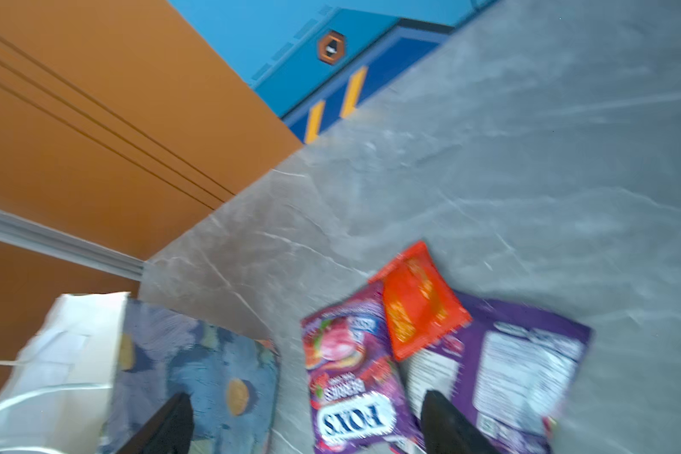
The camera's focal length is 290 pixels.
**Question:** Suppose the picture were reflected as in a mirror. Where would the gripper sit relative to the orange packet @ (424, 309), right or left?
**Answer:** right

**Question:** From the camera's view, which way would the purple packet @ (362, 414) have to be slid to move it away from the gripper, right or left?
**Answer:** right

